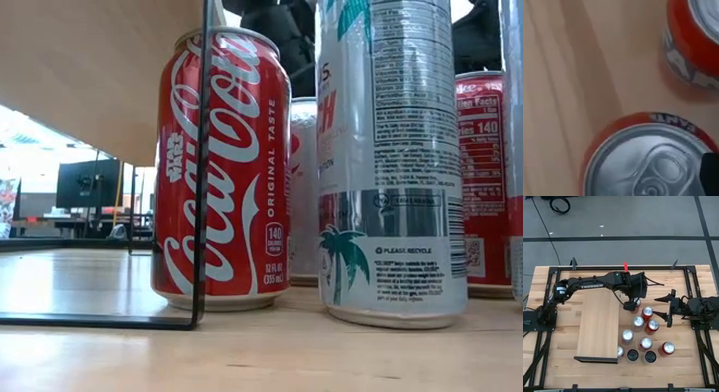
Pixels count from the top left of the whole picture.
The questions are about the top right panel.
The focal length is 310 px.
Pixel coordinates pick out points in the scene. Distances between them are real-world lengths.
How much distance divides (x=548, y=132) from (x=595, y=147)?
12.7 centimetres

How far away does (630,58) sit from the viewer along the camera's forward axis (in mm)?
246

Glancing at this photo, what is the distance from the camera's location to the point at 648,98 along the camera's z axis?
0.792ft

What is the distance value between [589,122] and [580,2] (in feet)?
0.324

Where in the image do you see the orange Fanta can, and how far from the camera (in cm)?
(650, 189), 12.1 cm

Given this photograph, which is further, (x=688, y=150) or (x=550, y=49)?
(x=550, y=49)

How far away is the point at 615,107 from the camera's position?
0.796 feet

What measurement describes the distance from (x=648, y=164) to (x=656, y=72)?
13.0cm

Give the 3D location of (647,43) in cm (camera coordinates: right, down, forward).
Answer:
(1.9, -4.2, 24.7)

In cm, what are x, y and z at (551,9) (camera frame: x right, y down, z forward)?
(-5.8, -7.4, 25.6)

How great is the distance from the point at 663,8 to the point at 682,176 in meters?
0.163

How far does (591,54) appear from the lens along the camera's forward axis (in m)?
0.249

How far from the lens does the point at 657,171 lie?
0.399 ft

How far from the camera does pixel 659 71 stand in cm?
24.3

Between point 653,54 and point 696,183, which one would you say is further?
point 653,54

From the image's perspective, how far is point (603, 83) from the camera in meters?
0.246

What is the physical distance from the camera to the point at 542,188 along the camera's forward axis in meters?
0.240
